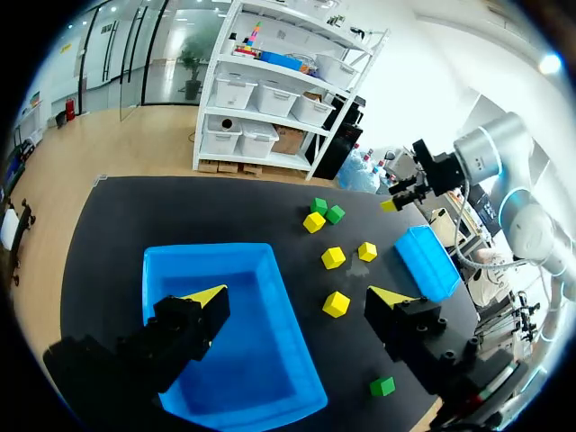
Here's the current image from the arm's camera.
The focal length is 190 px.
Estimate the real-world distance between the spot at (x=427, y=166) and the spot at (x=406, y=314).
Answer: Approximately 12.9 inches.
Report the depth value at the spot at (x=335, y=202).
Answer: Approximately 20.3 inches.
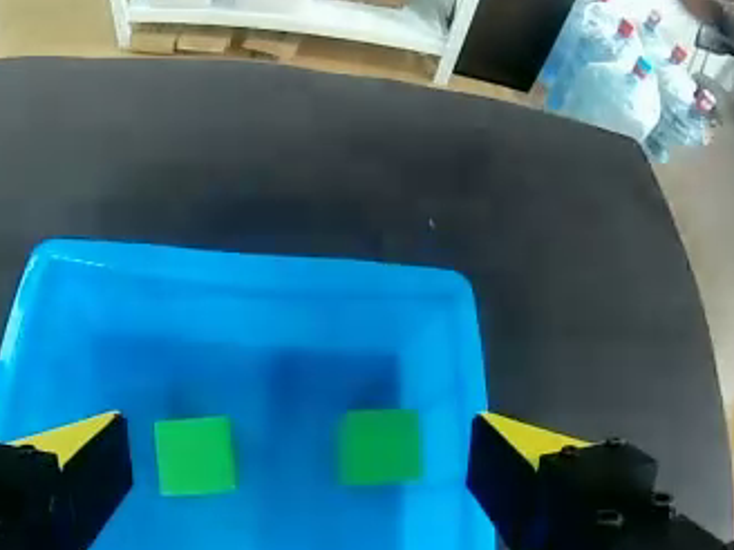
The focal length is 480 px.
Estimate the real-world distance between the spot at (x=126, y=193) and the spot at (x=706, y=318).
Answer: Approximately 16.1 inches.
Report the depth value at the spot at (x=679, y=307).
Answer: Approximately 11.5 inches.
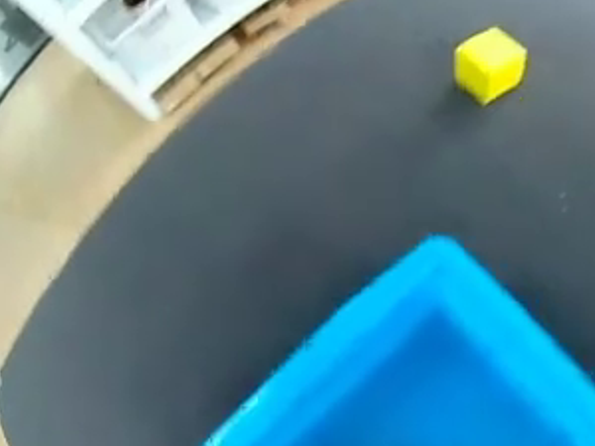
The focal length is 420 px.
Estimate the real-world distance between the spot at (x=159, y=387) and the spot at (x=475, y=153).
Answer: Approximately 9.5 inches.
Report the depth value at the spot at (x=475, y=153).
Answer: Approximately 9.0 inches.
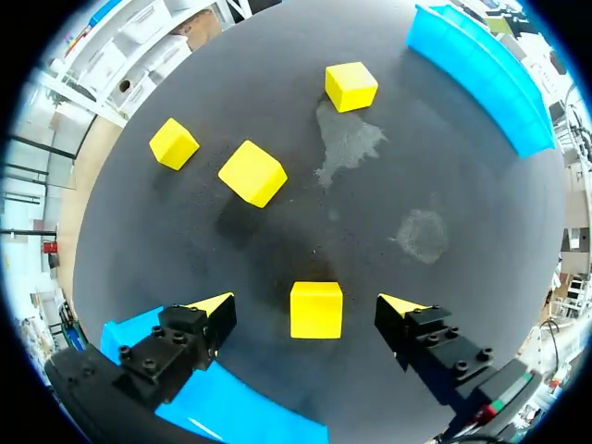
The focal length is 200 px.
Estimate the real-world distance between the spot at (x=302, y=210) and the spot at (x=279, y=201).
Answer: Approximately 0.7 inches.
Report the depth value at the spot at (x=302, y=210).
Answer: Approximately 5.4 inches.
